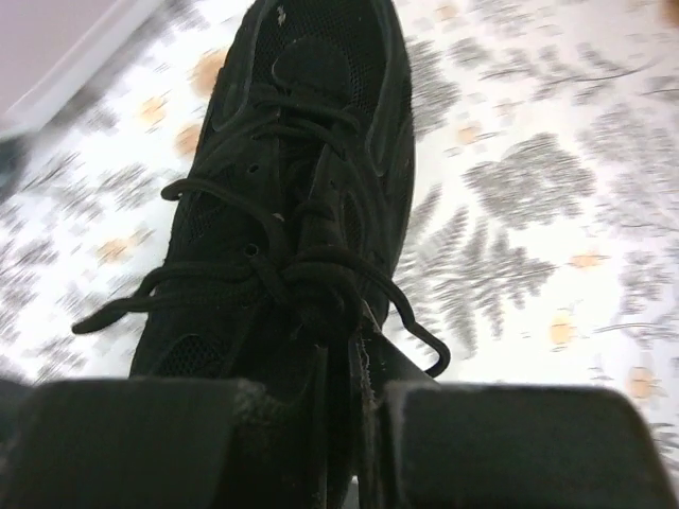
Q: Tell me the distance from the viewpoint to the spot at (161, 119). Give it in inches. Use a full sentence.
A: Measured from the camera, the spot at (161, 119) is 8 in away.
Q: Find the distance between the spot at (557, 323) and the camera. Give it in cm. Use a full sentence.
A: The spot at (557, 323) appears at a camera distance of 23 cm.
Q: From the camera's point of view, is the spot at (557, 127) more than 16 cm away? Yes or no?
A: yes
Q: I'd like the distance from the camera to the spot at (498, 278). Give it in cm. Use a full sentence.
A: The spot at (498, 278) lies at roughly 23 cm from the camera.
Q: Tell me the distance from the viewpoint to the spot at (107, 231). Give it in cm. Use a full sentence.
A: The distance from the camera to the spot at (107, 231) is 21 cm.
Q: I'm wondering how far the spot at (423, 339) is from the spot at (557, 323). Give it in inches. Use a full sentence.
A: The spot at (423, 339) lies at a distance from the spot at (557, 323) of about 3 in.
